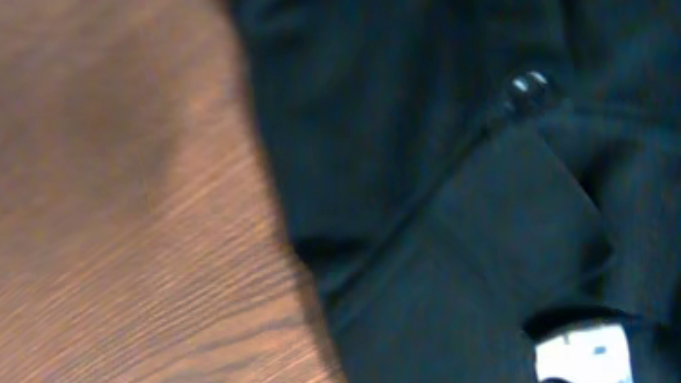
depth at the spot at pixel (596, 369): 0.220 metres.
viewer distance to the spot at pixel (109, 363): 0.232 metres.
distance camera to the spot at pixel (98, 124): 0.226 metres.
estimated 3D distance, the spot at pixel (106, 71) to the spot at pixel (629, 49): 0.187 metres.
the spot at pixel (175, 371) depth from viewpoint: 0.232 metres.
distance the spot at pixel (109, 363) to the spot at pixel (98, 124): 0.099 metres.
